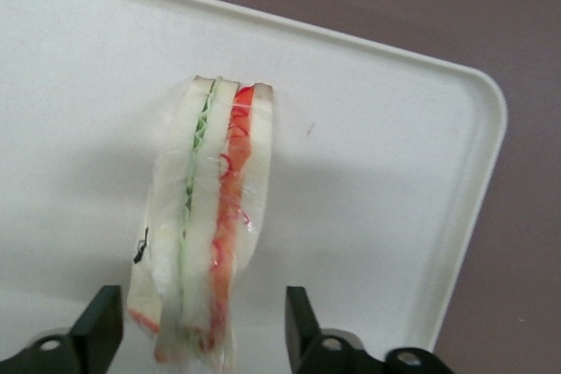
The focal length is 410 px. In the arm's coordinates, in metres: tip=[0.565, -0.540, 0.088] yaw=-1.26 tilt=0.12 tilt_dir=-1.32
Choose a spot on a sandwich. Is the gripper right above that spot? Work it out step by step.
Sandwich: pixel (206, 219)
Where the gripper would land: (204, 289)
Error right in the picture ≈ 0.002 m
Error up in the picture ≈ 0.029 m
Picture right, in the arm's axes = (cos(yaw), sin(yaw)) = (cos(-1.26), sin(-1.26)) = (0.306, -0.952)
Picture up, in the arm's axes = (-sin(yaw), cos(yaw)) = (0.952, 0.306)
Move = error right × picture right + error up × picture up = 0.002 × (0.306, -0.952) + 0.029 × (0.952, 0.306) = (0.028, 0.007) m
Goal = tip + move = (0.565, -0.540) + (0.028, 0.007) = (0.593, -0.533) m
Distance to move = √(0.028² + 0.007²) = 0.029 m
Lined up (within 0.02 m)? 0.029 ≥ 0.02, so no
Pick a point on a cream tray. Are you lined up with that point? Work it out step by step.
Cream tray: pixel (24, 123)
Where the gripper would land: (204, 289)
Error right in the picture ≈ -0.092 m
Error up in the picture ≈ 0.069 m
Picture right, in the arm's axes = (cos(yaw), sin(yaw)) = (cos(-1.26), sin(-1.26)) = (0.306, -0.952)
Picture up, in the arm's axes = (-sin(yaw), cos(yaw)) = (0.952, 0.306)
Move = error right × picture right + error up × picture up = -0.092 × (0.306, -0.952) + 0.069 × (0.952, 0.306) = (0.038, 0.109) m
Goal = tip + move = (0.565, -0.540) + (0.038, 0.109) = (0.603, -0.431) m
Distance to move = √(0.038² + 0.109²) = 0.115 m
Lined up (within 0.02 m)? 0.115 ≥ 0.02, so no
